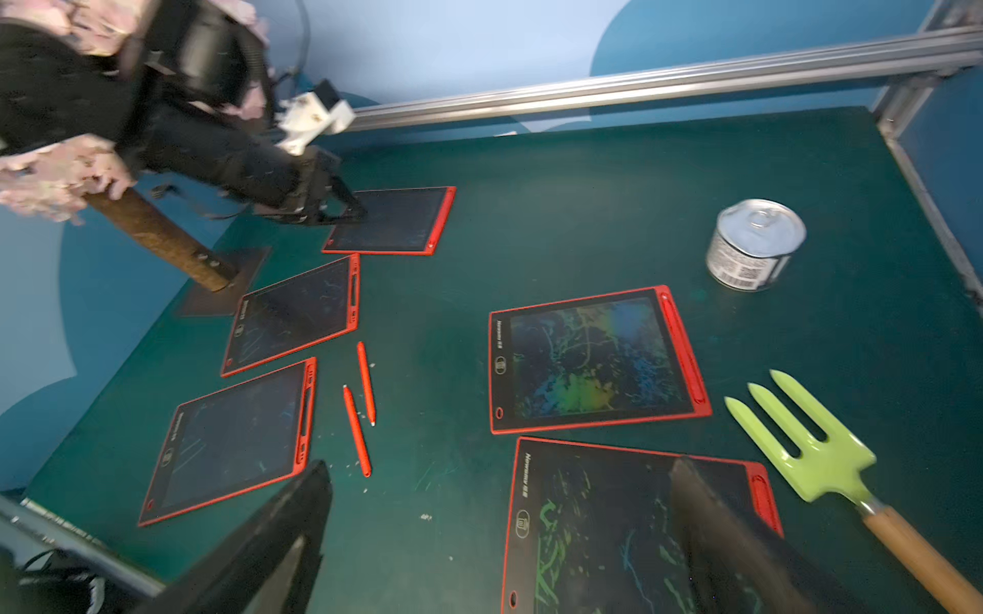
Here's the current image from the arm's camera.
Prompt: How far are you from the stylus at <349, 399>? Measure from the fingertips.
Response: 15.9 in

